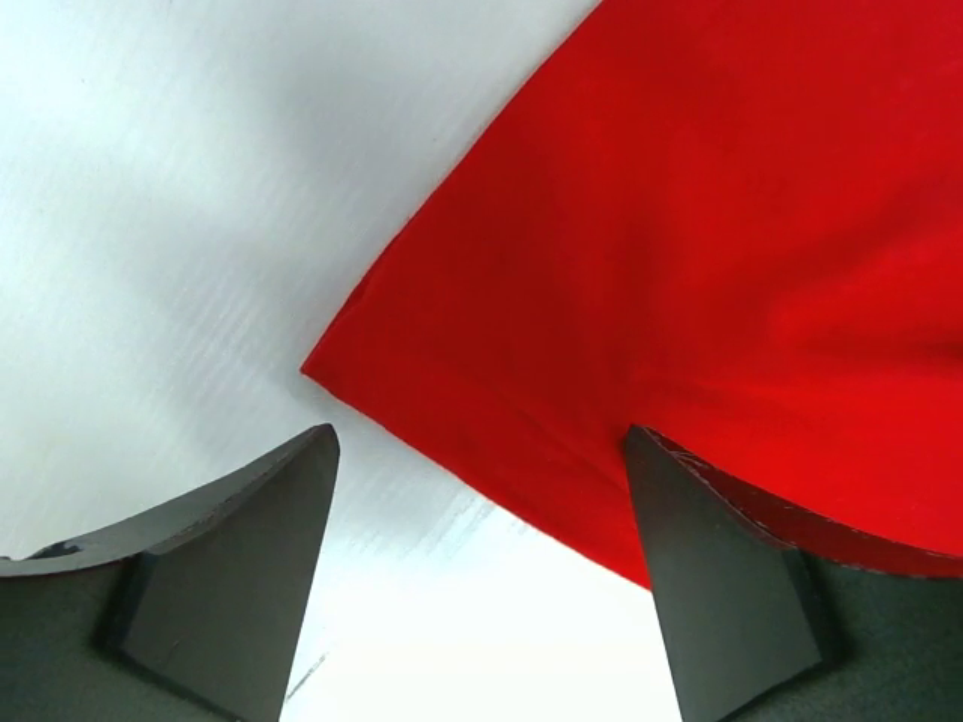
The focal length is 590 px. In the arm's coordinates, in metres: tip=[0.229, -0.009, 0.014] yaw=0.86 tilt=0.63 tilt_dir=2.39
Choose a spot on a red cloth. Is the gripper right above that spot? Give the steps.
Red cloth: at (697, 239)
Spot straight below the gripper: (477, 429)
Error right in the picture: about 0.053 m
Error up in the picture: about 0.048 m
Picture right, in the arm's axes = (cos(yaw), sin(yaw)) = (cos(0.86), sin(0.86)) = (0.652, 0.758)
Picture up, in the arm's axes = (-sin(yaw), cos(yaw)) = (-0.758, 0.652)
Move = error right * picture right + error up * picture up = 0.053 * (0.652, 0.758) + 0.048 * (-0.758, 0.652) = (-0.002, 0.071) m
New position = tip + move = (0.229, -0.009) + (-0.002, 0.071) = (0.227, 0.062) m
Length of the move = sqrt((-0.002)^2 + 0.071^2) = 0.071 m
Lined up (within 0.02 m)? 0.071 >= 0.02, so no
